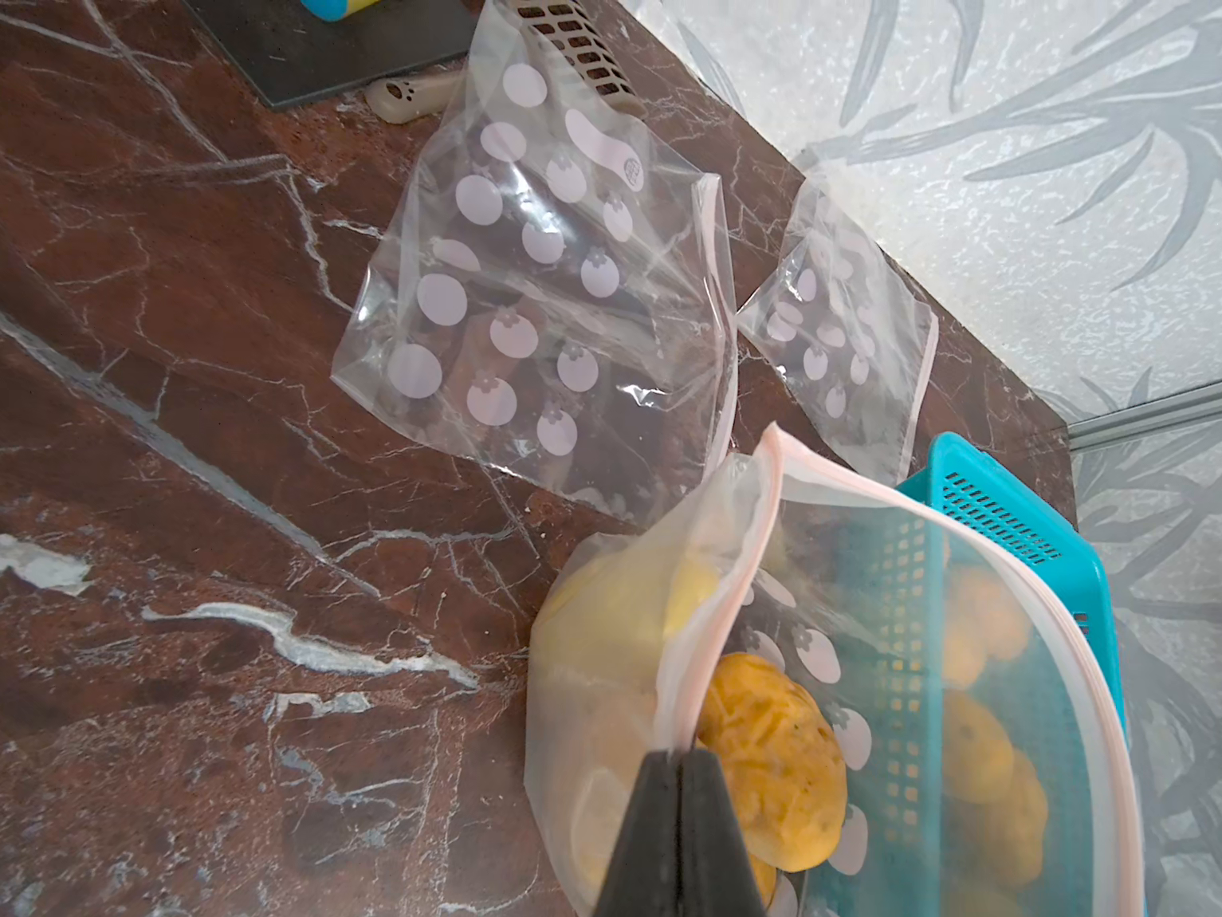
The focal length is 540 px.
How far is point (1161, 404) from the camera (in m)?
0.739
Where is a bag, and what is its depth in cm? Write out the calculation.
Location: (537, 344)
Opposite edges: (403, 196), (735, 345)
Size in pixels = sqrt((735 - 403)^2 + (345 - 196)^2) = 364 px
True size ≈ 21.7 cm
Distance = focal length * true size / size in pixels = 540 * 21.7 / 364 = 32.2 cm
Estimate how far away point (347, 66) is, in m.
0.280
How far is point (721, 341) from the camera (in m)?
0.384
